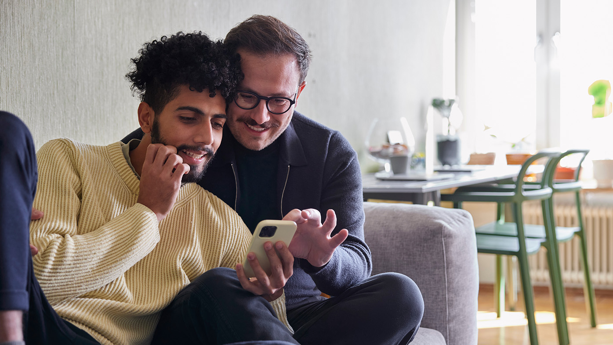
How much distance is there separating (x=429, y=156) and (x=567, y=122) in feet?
6.27

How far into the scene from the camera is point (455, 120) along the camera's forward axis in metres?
3.52

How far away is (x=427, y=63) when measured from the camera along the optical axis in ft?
11.9

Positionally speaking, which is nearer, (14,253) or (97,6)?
(14,253)

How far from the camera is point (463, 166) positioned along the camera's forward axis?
3.23 m

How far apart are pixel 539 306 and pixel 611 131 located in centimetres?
135

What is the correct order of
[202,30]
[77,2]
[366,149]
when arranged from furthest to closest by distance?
[366,149], [202,30], [77,2]

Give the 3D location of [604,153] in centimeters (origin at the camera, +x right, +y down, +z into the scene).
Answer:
(202, -13, 382)

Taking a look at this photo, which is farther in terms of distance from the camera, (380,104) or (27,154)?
(380,104)

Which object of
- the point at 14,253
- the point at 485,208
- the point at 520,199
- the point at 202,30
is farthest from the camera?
the point at 485,208

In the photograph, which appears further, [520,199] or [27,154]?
[520,199]

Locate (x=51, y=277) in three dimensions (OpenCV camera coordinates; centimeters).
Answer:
(-44, 18, 96)

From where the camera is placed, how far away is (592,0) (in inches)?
151

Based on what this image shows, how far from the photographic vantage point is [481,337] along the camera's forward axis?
2.78m

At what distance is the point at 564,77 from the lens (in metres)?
3.98

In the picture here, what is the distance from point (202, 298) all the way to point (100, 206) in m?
0.30

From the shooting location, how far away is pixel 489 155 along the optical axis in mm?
3615

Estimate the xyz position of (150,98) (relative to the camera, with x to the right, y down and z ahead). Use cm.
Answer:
(-35, -16, 126)

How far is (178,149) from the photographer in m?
1.21

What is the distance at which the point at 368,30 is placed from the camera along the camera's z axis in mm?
2902

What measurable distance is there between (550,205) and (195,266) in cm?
205

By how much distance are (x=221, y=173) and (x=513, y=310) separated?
8.18ft

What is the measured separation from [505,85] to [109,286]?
12.0 ft
